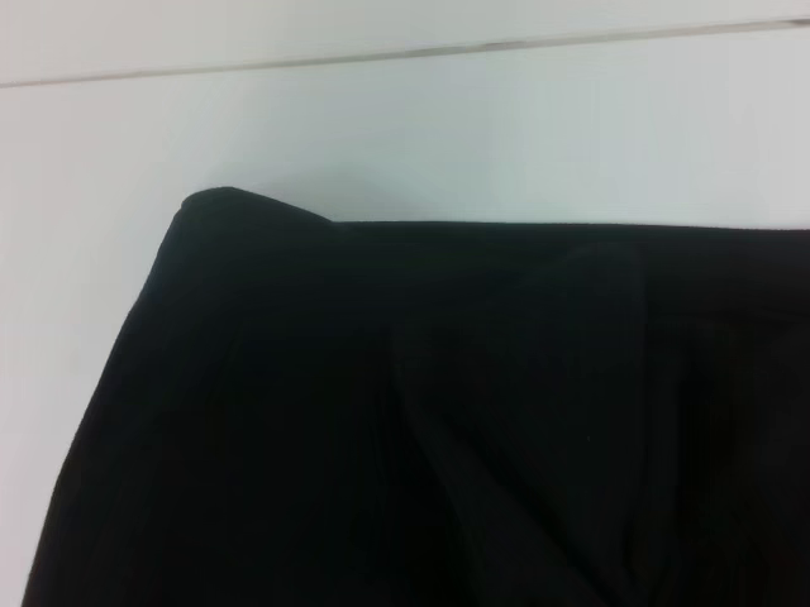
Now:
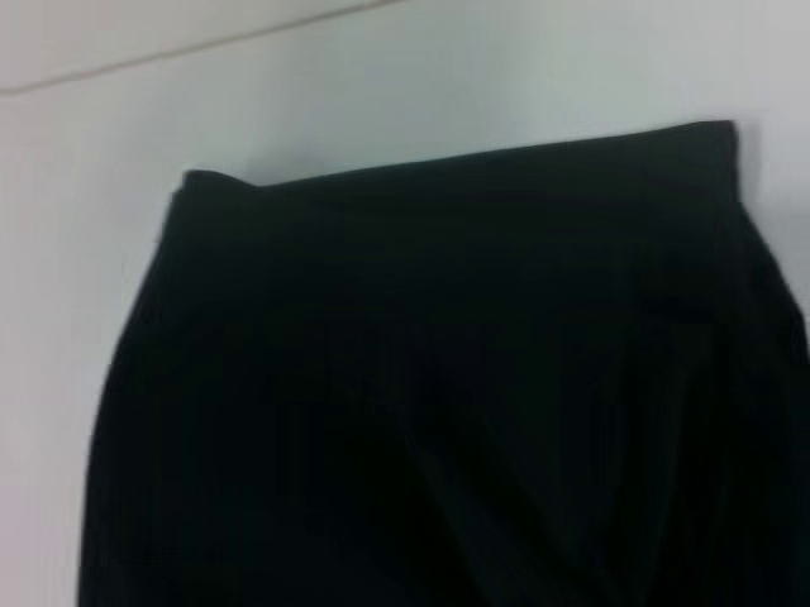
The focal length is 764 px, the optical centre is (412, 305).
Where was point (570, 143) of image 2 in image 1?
[709, 232]
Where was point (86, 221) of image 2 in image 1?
[112, 238]
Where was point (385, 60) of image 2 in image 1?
[491, 110]
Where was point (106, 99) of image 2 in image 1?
[155, 106]
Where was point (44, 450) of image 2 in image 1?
[21, 499]
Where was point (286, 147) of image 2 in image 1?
[363, 188]
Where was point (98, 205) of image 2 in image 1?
[128, 221]
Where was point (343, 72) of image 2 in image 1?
[439, 116]
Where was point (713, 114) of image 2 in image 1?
out of view
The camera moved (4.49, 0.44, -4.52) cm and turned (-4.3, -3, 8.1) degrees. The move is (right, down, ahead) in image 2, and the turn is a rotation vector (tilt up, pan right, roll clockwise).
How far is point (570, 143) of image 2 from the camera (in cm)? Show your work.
Match in image 1: (709, 232)
Lens distortion: small
Corrected for the turn = (709, 232) rotated by (4.3, 3, -8.1) degrees = (742, 126)
Disparity in x = 742 - 570 = 172 px
Pixels from centre = 742 - 412 = 330 px
Depth = (focal length * move right - pixels from centre * move ahead) / disparity = (764 * 4.49 - 330 * (-4.52)) / 172 = (3430.36 - (-1491.6)) / 172 = 4921.96 / 172 = 28.6 cm
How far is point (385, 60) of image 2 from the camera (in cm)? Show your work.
Match in image 1: (491, 110)
Lens distortion: small
Corrected for the turn = (491, 110) rotated by (4.3, 3, -8.1) degrees = (501, 34)
Disparity in x = 501 - 385 = 116 px
Pixels from centre = 501 - 412 = 89 px
Depth = (focal length * move right - pixels from centre * move ahead) / disparity = (764 * 4.49 - 89 * (-4.52)) / 116 = (3430.36 - (-402.28)) / 116 = 3832.64 / 116 = 33.0 cm
